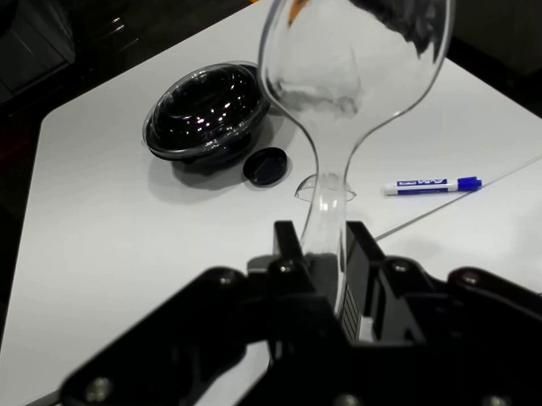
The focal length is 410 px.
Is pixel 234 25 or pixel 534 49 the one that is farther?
pixel 534 49

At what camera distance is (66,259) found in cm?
74.5

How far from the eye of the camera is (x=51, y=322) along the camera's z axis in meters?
0.66

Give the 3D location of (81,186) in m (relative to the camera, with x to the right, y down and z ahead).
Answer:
(-0.415, -0.037, 0.882)

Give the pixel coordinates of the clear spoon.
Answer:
(332, 141)

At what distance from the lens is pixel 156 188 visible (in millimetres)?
791

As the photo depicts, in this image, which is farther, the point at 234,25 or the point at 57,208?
the point at 234,25

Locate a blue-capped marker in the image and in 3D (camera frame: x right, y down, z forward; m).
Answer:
[431, 186], at (0.220, -0.022, 0.590)

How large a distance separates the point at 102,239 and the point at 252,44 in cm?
58.8

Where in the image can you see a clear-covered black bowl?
[202, 110]

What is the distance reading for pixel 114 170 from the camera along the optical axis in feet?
2.88

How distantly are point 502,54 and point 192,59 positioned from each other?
4.021 ft

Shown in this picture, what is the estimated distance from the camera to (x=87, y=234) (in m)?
0.77

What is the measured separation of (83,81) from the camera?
2476mm

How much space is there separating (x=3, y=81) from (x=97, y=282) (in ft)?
7.42

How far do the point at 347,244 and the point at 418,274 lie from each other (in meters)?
0.04

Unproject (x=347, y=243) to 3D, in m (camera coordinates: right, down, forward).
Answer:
(0.030, 0.016, 0.165)

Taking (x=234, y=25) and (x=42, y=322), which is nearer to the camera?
(x=42, y=322)

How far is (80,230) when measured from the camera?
30.96 inches

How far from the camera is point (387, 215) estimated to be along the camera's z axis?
589 millimetres
